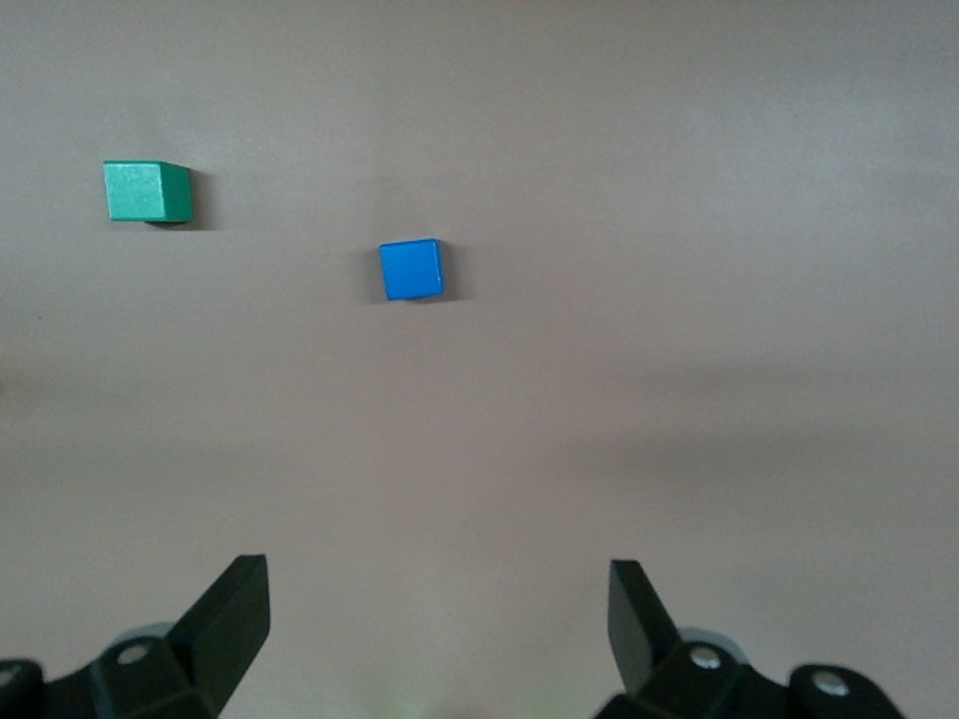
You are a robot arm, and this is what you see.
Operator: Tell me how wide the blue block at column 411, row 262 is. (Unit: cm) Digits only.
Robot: 5.2
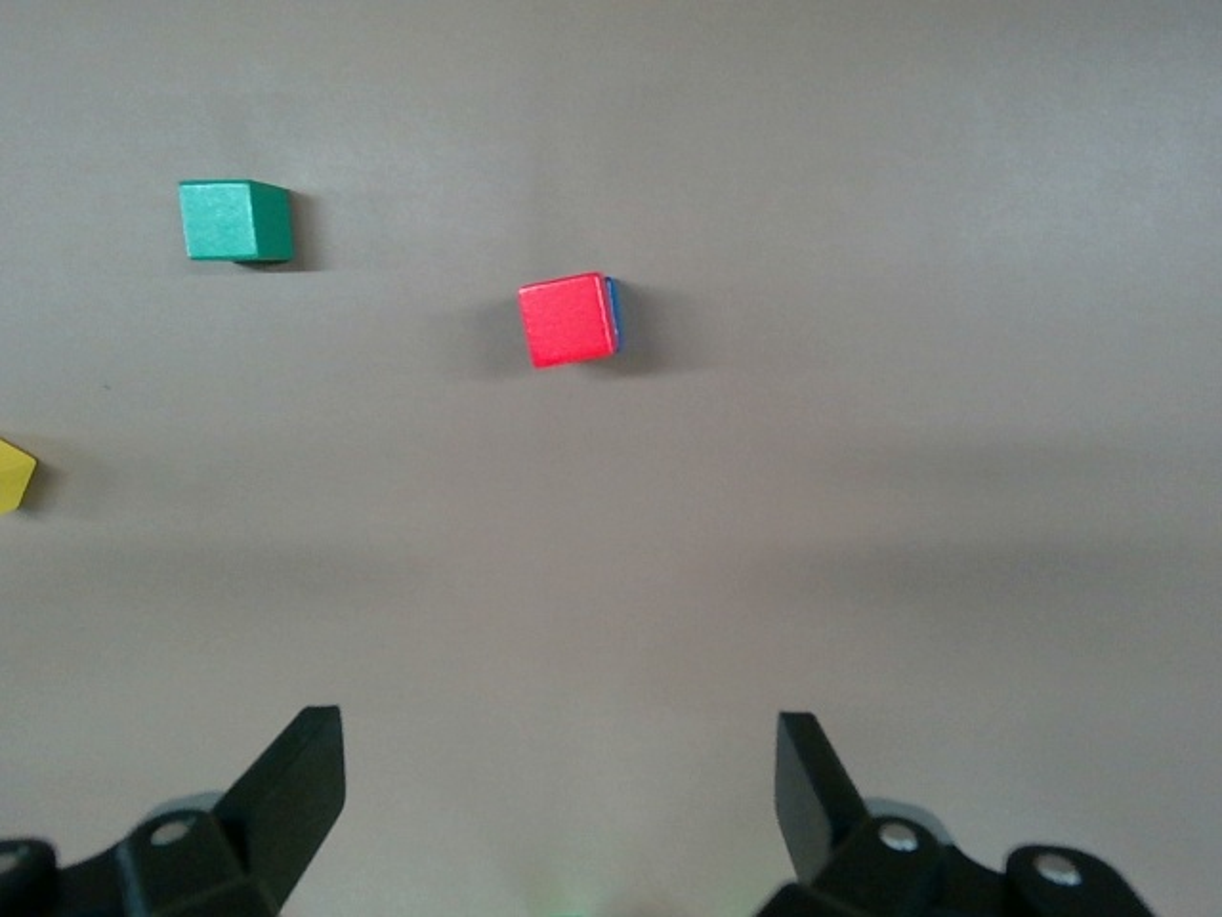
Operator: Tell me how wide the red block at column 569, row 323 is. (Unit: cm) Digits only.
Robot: 5.6
